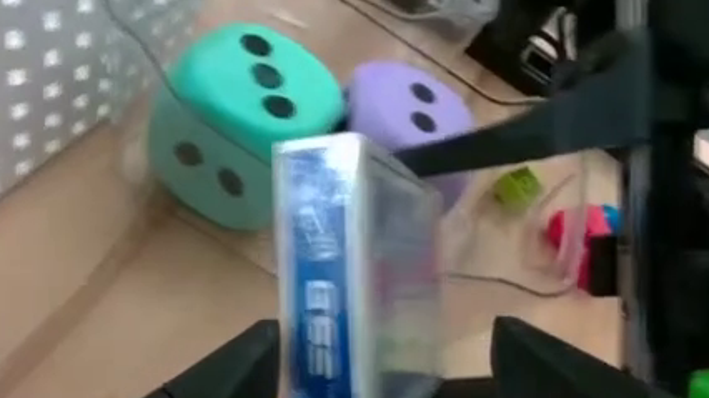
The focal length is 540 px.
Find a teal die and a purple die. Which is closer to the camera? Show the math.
Teal die: pixel (250, 97), depth ≈ 26.1 cm
Purple die: pixel (410, 112), depth ≈ 31.0 cm
Depths: 26.1 < 31.0
Closer to the camera: teal die
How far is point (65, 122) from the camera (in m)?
0.277
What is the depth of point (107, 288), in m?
0.267
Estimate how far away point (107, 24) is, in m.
0.257
